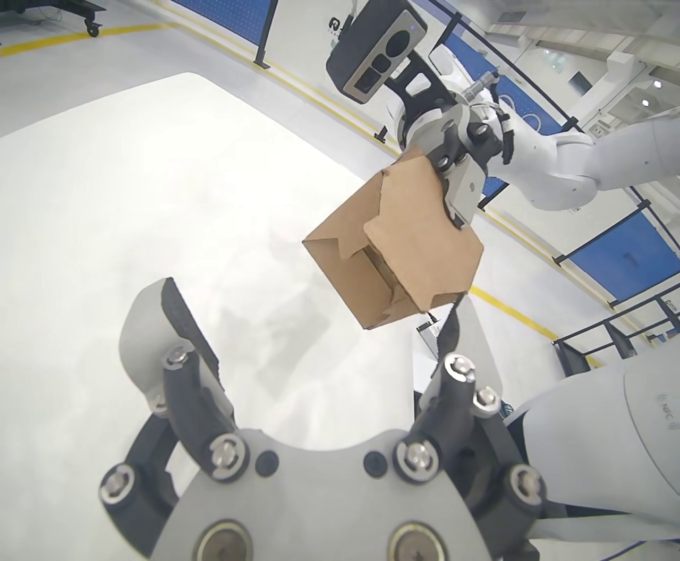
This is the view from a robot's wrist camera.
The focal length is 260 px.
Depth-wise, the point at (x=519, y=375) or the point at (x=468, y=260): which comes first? the point at (x=468, y=260)
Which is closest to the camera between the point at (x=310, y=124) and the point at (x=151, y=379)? the point at (x=151, y=379)
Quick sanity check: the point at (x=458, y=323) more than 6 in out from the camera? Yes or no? no
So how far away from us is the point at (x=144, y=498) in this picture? 2.4 in
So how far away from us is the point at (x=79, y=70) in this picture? 49.1 in
